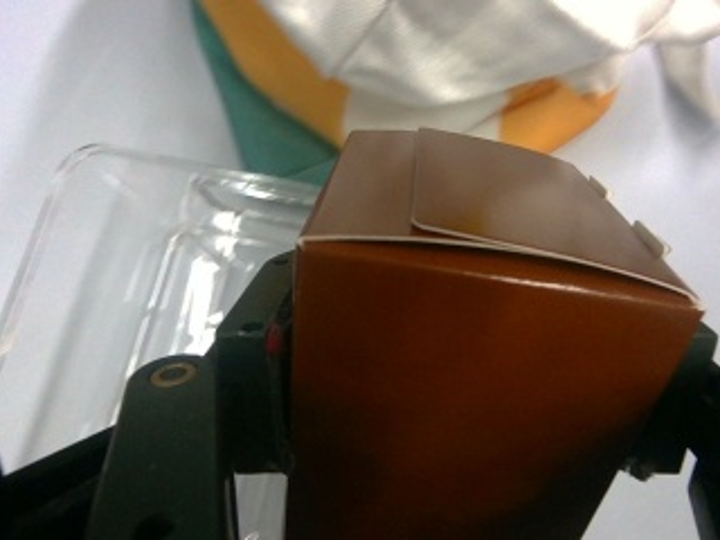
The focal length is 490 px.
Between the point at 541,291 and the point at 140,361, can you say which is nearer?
the point at 541,291

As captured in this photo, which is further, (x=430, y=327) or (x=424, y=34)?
(x=424, y=34)

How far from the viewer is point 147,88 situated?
0.834ft

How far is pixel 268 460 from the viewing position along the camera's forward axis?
0.082 meters

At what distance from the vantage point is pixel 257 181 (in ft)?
0.549

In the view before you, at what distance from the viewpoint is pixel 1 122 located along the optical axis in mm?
255

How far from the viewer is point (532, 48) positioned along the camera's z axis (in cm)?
13.5

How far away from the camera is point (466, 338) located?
0.223 ft

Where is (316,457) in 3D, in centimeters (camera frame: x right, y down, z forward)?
(-0.7, 3.1, 8.2)

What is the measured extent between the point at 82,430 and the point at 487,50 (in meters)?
0.221

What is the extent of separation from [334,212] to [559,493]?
2.41 inches

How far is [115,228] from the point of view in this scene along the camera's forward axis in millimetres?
239

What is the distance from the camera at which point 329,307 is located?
6.8 cm

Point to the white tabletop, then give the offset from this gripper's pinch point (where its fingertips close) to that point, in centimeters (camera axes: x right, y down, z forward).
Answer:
(32, 102), offset (-18.2, -9.2, 14.4)

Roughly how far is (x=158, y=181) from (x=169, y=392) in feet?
0.648

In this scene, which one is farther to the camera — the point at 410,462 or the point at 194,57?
the point at 194,57

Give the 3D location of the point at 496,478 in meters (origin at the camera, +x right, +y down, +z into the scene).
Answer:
(0.023, 0.035, 0.080)

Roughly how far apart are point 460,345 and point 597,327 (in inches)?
0.76
